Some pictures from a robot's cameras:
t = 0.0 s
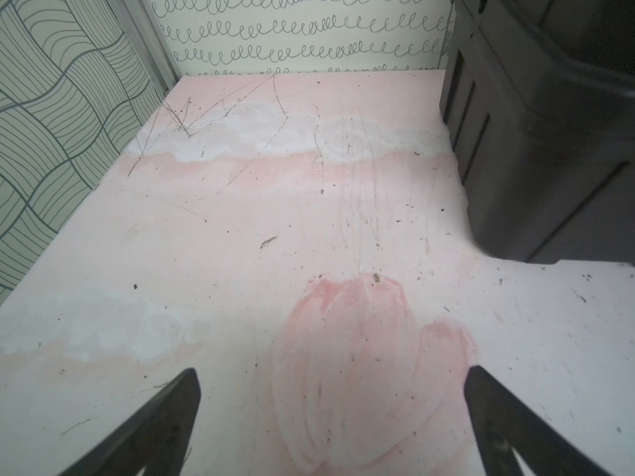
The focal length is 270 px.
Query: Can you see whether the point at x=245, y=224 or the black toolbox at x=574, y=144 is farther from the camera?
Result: point at x=245, y=224
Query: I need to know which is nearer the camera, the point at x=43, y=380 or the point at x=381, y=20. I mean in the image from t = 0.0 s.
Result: point at x=43, y=380
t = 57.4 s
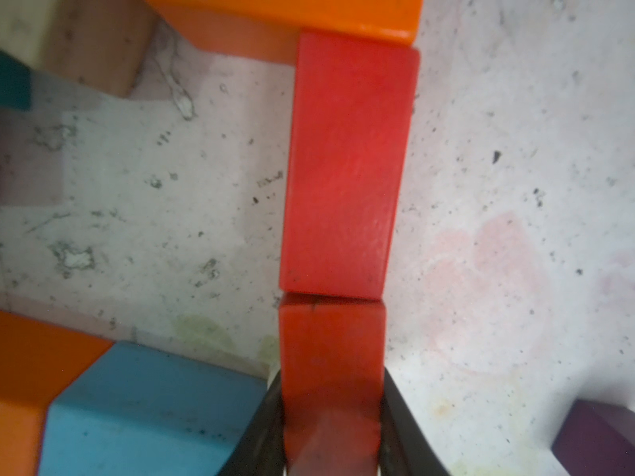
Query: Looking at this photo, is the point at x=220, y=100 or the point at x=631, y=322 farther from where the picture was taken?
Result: point at x=631, y=322
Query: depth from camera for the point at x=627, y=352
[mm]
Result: 110
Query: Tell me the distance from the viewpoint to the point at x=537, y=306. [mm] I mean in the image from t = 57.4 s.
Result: 104
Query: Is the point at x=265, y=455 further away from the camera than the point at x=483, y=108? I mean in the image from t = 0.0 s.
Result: No
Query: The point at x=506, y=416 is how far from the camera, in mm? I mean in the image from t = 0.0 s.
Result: 72
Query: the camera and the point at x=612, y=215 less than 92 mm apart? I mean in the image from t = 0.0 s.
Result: No
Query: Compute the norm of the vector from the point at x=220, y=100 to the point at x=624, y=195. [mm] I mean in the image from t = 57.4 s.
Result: 149
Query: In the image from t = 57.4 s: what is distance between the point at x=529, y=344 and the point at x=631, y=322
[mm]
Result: 45
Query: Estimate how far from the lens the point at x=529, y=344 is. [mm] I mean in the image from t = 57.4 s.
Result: 108
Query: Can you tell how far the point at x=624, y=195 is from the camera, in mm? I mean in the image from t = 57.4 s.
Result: 94
